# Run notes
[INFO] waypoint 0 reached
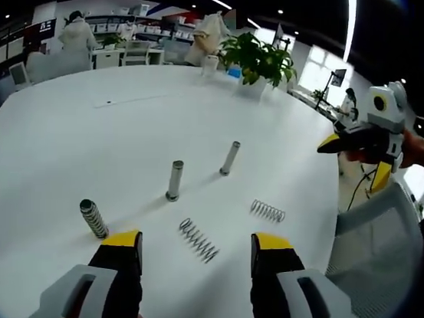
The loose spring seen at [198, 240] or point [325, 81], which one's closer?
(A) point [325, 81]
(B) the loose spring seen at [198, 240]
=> B
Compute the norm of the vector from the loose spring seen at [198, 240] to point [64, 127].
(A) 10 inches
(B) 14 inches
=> B
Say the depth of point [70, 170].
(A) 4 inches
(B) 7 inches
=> B
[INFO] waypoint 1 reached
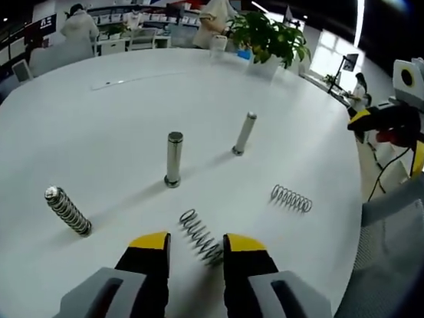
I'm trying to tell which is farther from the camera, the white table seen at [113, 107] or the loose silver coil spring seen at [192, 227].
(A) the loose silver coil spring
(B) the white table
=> B
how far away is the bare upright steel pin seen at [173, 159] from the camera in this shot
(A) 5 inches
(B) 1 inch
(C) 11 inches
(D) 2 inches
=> A
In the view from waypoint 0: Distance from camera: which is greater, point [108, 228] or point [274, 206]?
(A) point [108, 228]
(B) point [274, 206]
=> B
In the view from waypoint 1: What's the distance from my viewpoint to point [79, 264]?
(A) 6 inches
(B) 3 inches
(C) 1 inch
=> B
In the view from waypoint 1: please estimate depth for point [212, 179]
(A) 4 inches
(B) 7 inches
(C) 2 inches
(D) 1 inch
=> B
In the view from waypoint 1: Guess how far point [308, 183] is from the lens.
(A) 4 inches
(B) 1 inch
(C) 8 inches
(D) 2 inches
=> C
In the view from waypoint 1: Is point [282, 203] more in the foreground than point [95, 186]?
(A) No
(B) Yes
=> A
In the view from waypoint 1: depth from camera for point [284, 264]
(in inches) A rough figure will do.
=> 5 inches.
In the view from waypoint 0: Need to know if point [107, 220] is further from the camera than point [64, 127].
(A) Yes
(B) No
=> B
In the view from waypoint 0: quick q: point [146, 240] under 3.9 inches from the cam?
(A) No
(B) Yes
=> A
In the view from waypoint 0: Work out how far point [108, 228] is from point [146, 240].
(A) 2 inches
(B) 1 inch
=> A
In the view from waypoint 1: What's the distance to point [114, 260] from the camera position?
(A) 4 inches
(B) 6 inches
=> A
